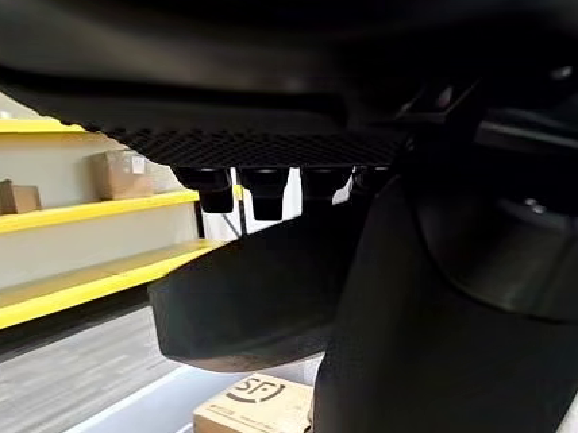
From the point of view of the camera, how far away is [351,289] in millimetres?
78

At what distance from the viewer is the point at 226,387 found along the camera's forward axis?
23.38 inches

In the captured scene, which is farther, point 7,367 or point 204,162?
point 7,367

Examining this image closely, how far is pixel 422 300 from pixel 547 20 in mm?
40

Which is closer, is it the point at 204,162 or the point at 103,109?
the point at 103,109

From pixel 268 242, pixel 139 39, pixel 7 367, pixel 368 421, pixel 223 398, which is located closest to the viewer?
pixel 139 39

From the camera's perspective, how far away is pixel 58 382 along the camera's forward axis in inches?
47.43

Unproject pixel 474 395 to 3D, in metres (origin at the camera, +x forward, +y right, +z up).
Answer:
(0.064, 0.030, -0.029)

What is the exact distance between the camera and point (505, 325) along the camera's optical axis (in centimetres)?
6.0

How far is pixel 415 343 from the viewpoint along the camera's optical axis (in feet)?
0.212

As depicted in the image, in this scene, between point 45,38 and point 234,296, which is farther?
point 234,296

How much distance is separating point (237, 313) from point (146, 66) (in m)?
0.076

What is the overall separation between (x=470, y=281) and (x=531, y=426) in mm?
30

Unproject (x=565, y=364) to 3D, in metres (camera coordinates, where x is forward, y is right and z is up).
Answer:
(0.061, 0.043, -0.023)

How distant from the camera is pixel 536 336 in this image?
0.060m

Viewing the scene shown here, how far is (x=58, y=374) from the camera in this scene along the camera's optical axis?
4.086ft

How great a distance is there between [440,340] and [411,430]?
0.019 metres

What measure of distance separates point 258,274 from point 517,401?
67mm

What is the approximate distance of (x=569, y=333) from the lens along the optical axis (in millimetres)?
59

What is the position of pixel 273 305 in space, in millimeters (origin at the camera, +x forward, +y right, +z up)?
(109, -4, -24)

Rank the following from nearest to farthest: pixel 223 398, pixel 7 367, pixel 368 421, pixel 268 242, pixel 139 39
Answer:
pixel 139 39
pixel 368 421
pixel 268 242
pixel 223 398
pixel 7 367

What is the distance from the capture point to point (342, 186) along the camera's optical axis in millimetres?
109

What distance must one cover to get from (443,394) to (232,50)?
6.1cm
